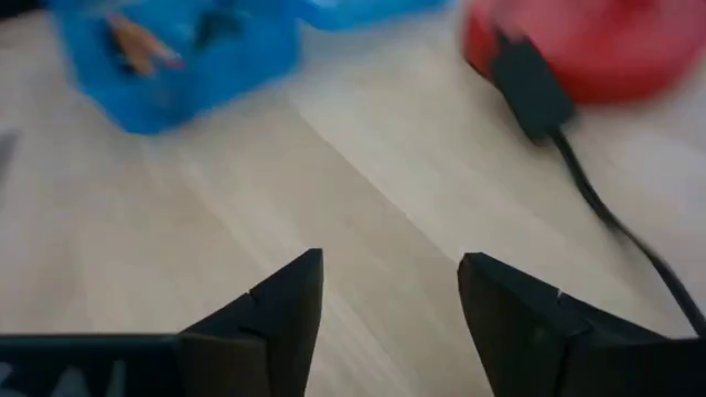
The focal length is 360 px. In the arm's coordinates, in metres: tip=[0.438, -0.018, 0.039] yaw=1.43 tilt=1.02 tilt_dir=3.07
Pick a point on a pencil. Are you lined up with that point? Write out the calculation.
Pencil: pixel (139, 41)
Spot straight below the gripper: (395, 313)
Offset right in the image ≈ -0.176 m
Offset up in the image ≈ 0.203 m
Image right, in the arm's axes = (cos(yaw), sin(yaw)) = (cos(1.43), sin(1.43)) = (0.140, 0.990)
Image up, in the arm's axes = (-sin(yaw), cos(yaw)) = (-0.990, 0.140)
Move = offset right · image right + offset up · image up = -0.176 · (0.140, 0.990) + 0.203 · (-0.990, 0.140) = (-0.226, -0.146) m
Target = tip + move = (0.438, -0.018) + (-0.226, -0.146) = (0.212, -0.164) m
Distance to move = √((-0.226)² + (-0.146)²) = 0.269 m
Lined up (within 0.02 m)? 0.269 ≥ 0.02, so no
